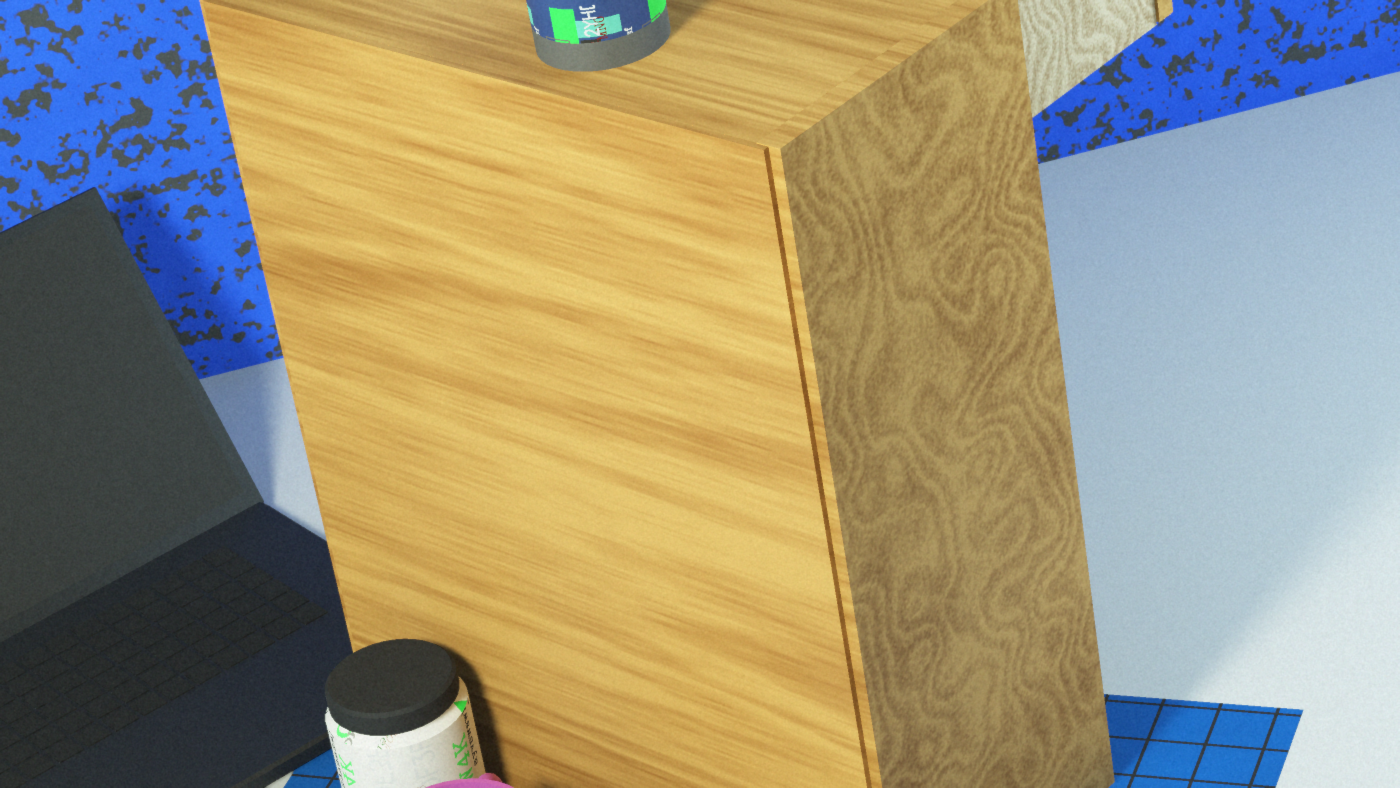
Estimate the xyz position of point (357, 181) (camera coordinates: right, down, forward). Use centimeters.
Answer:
(-17.1, -10.6, 211.1)

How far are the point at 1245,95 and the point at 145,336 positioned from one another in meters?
0.771

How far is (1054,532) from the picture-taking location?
2144 millimetres

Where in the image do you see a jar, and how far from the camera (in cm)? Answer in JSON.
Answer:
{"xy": [401, 717], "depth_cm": 220.7}

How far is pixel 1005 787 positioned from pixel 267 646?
50.3 cm

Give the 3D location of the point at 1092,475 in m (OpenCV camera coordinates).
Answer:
(0.232, 0.048, 2.503)

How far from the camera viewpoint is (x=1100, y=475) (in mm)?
2501

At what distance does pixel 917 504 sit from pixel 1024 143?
7.14 inches

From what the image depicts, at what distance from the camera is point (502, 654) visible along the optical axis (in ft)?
7.333

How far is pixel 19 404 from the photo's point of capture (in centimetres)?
253.7

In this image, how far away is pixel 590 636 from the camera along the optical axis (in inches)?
85.59

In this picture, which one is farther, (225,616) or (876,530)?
(225,616)

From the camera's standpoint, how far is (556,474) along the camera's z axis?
6.967 ft

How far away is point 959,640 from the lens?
210.1 cm

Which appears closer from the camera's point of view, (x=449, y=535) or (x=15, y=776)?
(x=449, y=535)

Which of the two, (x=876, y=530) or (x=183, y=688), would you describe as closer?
(x=876, y=530)

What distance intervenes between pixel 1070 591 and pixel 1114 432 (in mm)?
383

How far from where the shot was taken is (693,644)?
83.41 inches
